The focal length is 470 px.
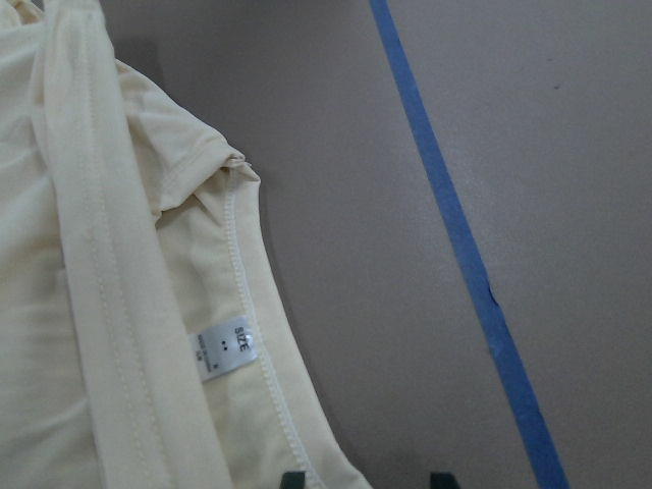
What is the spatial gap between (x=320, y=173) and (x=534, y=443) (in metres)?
0.145

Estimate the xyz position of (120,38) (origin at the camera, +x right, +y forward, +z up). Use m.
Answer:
(-0.129, 0.295, 0.128)

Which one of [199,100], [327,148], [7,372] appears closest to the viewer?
[7,372]

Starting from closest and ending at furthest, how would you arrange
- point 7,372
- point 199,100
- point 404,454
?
point 404,454 → point 7,372 → point 199,100

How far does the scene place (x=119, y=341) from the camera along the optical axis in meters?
0.186

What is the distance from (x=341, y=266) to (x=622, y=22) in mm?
217

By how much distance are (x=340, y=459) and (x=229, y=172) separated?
0.142m

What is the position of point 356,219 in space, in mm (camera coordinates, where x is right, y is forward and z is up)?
(13, 217, 11)

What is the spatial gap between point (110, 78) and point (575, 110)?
239 mm

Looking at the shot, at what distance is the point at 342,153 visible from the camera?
235 millimetres

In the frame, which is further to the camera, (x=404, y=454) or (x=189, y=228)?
(x=189, y=228)

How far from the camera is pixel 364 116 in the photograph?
9.67 inches

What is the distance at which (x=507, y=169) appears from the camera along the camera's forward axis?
223 millimetres

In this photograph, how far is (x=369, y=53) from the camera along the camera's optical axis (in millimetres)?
268

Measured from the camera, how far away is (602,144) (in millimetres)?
225

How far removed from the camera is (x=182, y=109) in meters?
0.251

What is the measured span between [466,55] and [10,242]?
0.249m

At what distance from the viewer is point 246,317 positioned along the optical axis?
0.197m

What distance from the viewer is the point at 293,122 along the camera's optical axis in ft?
0.814

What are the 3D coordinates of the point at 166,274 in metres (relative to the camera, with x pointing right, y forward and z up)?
(-0.068, 0.200, -0.013)

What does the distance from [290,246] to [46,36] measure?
188mm

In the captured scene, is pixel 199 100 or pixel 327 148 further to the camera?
pixel 199 100

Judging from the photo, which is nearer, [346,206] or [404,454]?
[404,454]
